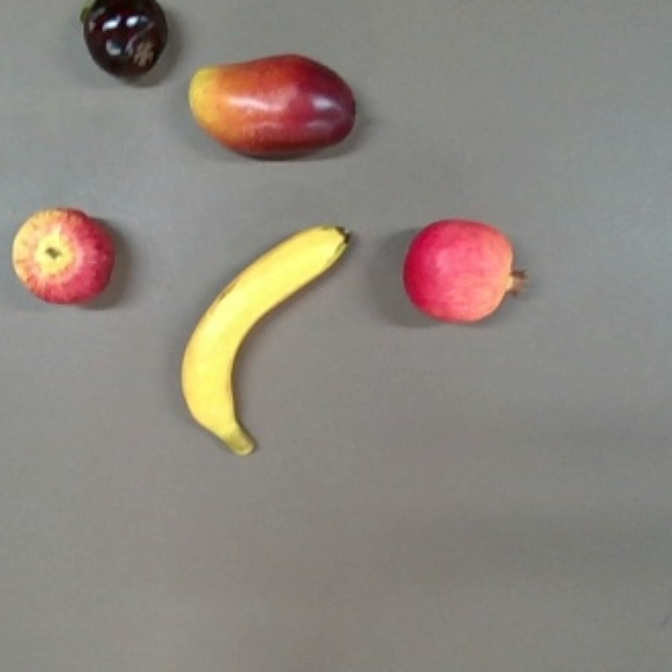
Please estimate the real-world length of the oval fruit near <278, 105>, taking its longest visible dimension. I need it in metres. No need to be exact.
0.11 m.
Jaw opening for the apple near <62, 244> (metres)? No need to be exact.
0.07 m.
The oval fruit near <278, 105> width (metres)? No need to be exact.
0.07 m.
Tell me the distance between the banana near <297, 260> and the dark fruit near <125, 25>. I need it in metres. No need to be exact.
0.20 m.
